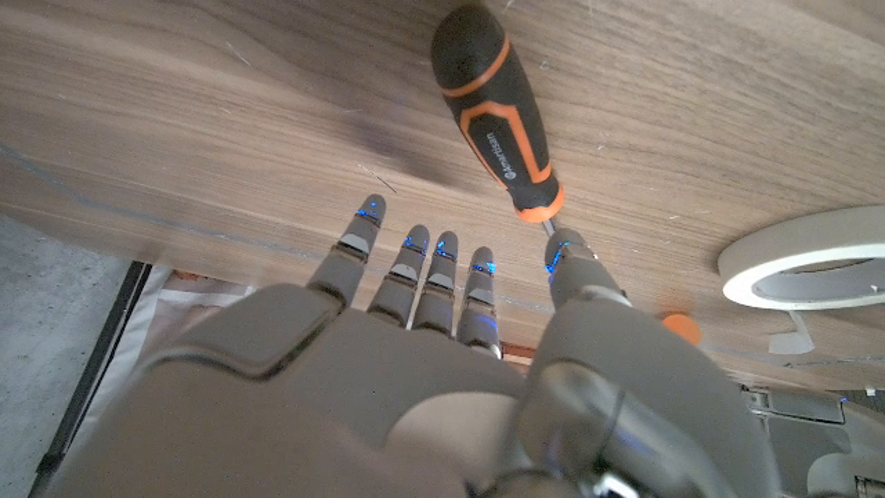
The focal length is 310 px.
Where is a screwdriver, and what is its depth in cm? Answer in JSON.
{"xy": [477, 68], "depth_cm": 12.7}
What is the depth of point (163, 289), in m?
0.612
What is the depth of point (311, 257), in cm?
42.7
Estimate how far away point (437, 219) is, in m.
0.288
